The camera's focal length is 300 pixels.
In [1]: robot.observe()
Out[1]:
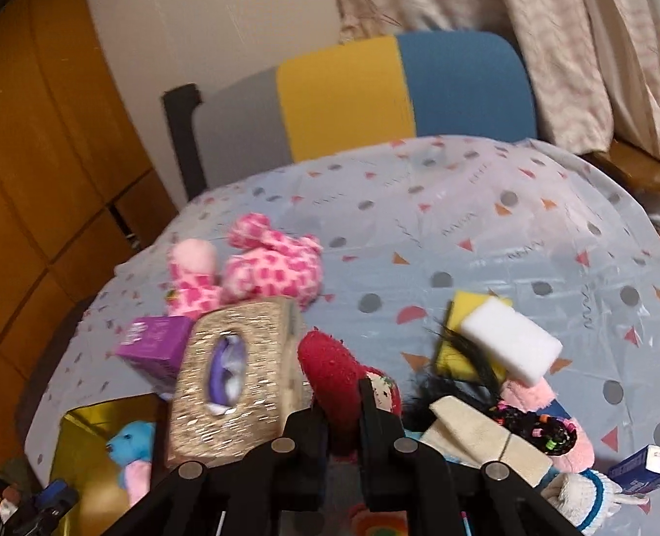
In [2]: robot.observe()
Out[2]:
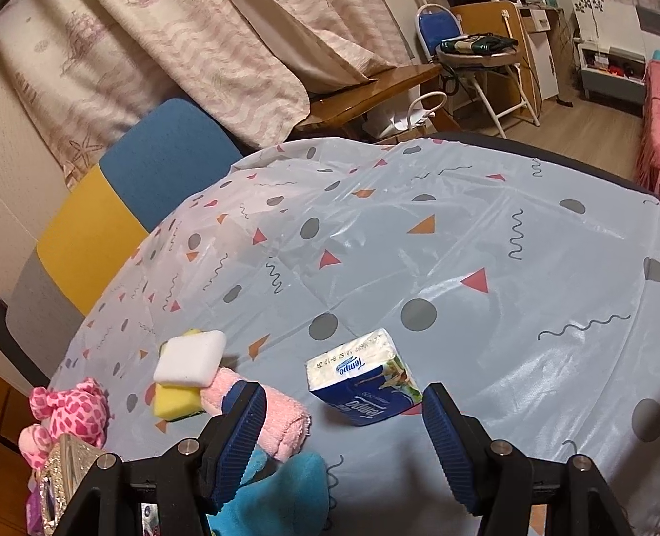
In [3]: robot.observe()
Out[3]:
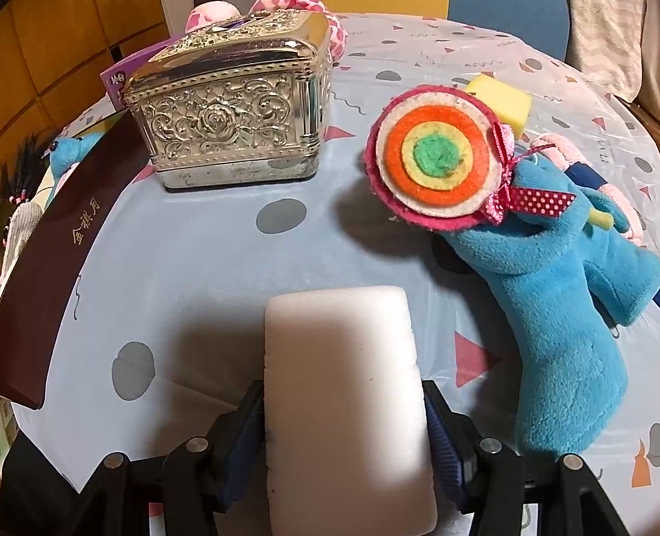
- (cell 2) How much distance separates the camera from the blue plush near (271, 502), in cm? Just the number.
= 14.1
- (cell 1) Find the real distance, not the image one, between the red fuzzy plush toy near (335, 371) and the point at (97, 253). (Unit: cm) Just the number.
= 133.4
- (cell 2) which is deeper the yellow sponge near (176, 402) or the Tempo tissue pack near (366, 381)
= yellow sponge
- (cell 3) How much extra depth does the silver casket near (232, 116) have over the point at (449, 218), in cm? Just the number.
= 4.1
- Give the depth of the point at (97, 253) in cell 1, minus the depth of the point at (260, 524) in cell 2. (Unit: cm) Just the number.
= 85.1
